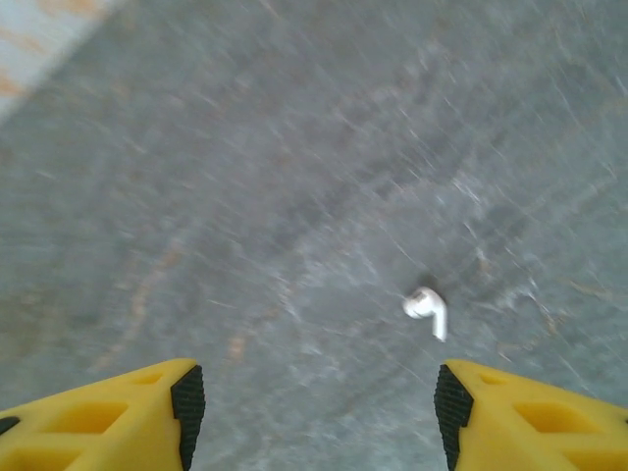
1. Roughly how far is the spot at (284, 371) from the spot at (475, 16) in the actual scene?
Roughly 0.270 meters
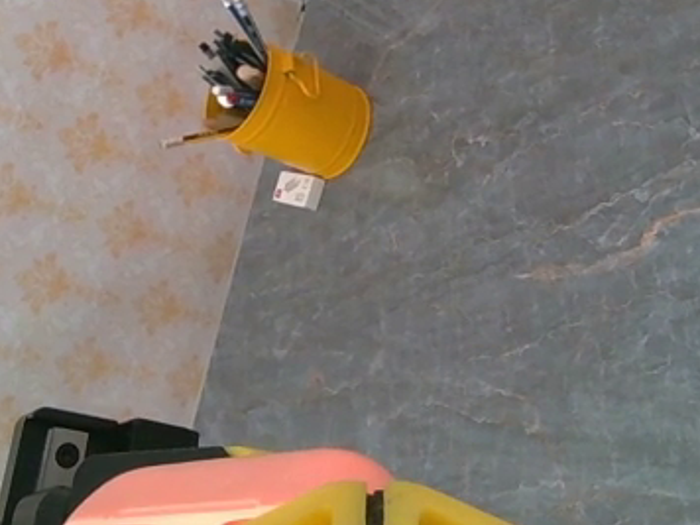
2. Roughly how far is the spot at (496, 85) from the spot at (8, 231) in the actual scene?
Roughly 0.469 meters
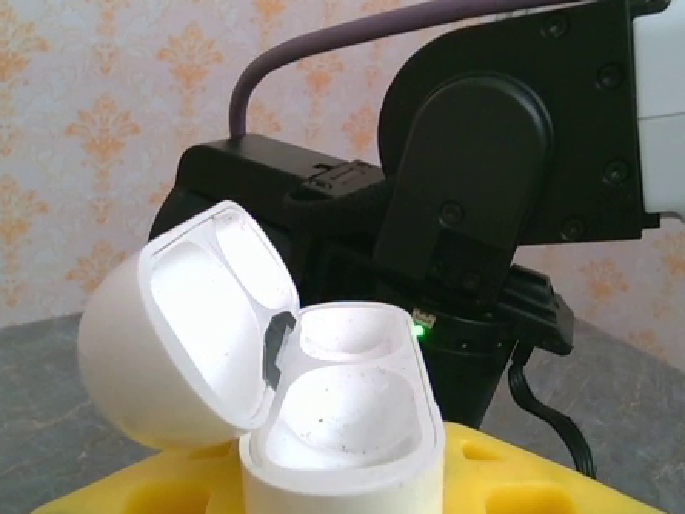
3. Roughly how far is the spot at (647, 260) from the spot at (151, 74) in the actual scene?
Roughly 0.552 meters
